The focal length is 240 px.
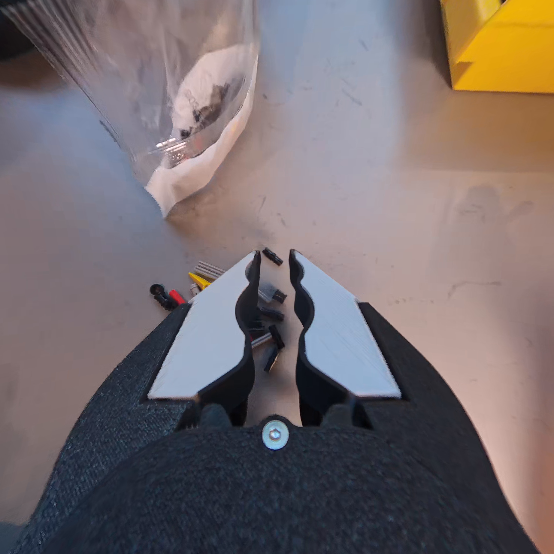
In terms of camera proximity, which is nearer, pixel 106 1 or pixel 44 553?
pixel 44 553

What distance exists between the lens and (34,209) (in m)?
0.17

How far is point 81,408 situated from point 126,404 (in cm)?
13.1

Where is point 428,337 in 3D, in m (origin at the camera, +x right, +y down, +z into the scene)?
(0.104, 0.042, 0.164)

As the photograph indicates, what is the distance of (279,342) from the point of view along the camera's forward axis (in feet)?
0.52

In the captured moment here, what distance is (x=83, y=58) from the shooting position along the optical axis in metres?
0.06

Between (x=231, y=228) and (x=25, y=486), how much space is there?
0.20m

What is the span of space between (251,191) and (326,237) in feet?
0.22

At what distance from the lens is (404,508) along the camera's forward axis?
4.2cm

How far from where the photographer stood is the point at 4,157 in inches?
7.11

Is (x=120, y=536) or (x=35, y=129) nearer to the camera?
(x=120, y=536)

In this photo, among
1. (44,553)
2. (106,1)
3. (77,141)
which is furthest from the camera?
(77,141)

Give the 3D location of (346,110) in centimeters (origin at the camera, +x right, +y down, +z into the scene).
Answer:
(5.7, -13.7, 19.9)

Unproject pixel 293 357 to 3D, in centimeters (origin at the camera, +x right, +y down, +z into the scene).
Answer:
(1.1, 5.3, 15.9)

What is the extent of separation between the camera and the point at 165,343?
0.08m

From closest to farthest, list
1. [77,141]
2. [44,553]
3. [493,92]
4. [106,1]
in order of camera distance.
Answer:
[44,553] → [106,1] → [77,141] → [493,92]

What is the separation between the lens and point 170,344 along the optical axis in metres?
0.08

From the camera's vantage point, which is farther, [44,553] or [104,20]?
[104,20]

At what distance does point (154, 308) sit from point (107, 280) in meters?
0.04

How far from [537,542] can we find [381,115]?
304mm

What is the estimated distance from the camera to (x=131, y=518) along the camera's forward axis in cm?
4.1

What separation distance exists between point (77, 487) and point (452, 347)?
0.20 metres

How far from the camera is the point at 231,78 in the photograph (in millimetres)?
133
